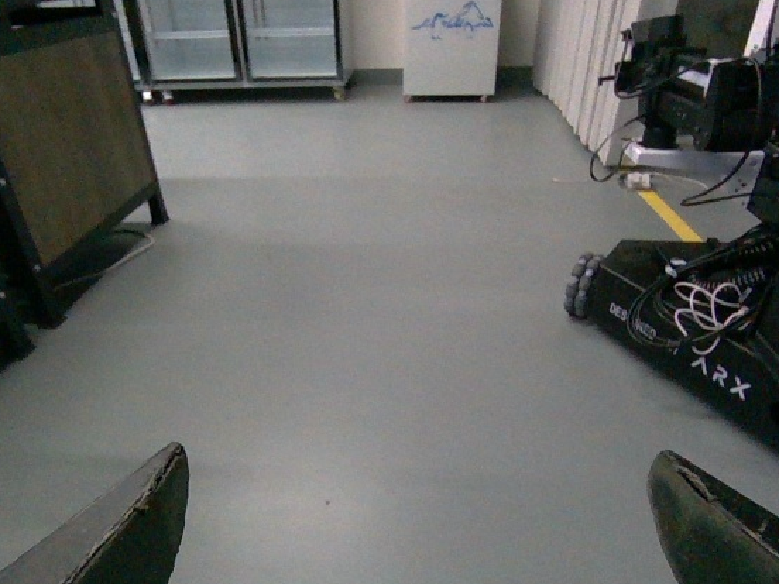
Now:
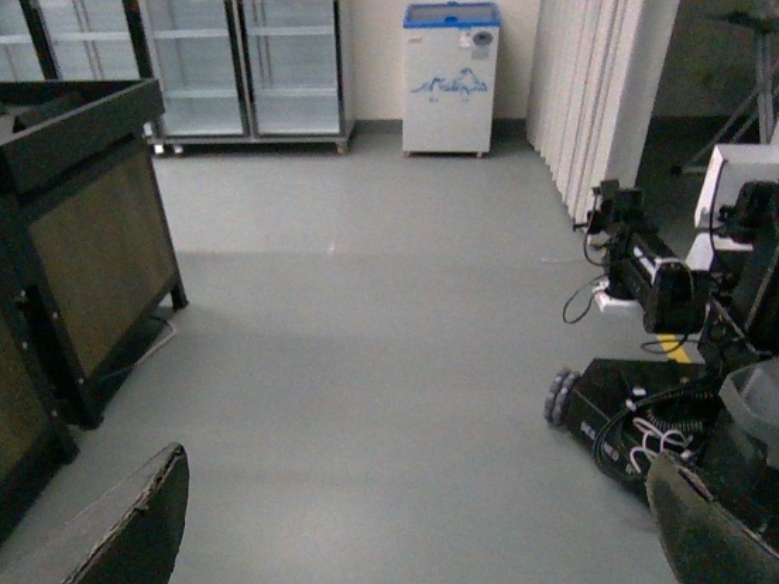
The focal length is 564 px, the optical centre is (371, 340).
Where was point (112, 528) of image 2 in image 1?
on the gripper
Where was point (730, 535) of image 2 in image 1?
on the gripper
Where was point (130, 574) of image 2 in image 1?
on the gripper
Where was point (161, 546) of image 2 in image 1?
on the gripper
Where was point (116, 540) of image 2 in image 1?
on the gripper
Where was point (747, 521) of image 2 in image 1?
on the gripper
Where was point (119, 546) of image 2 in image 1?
on the gripper
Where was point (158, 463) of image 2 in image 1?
on the gripper
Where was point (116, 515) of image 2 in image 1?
on the gripper
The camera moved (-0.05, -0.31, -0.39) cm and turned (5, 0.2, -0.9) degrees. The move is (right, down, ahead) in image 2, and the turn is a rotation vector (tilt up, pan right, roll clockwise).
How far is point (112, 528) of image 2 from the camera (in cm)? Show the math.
Match in image 1: it moves with the camera, so can't triangulate
Depth ≈ 7.5 cm
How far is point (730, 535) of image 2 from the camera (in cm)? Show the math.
Match in image 1: it moves with the camera, so can't triangulate
Depth ≈ 7.9 cm
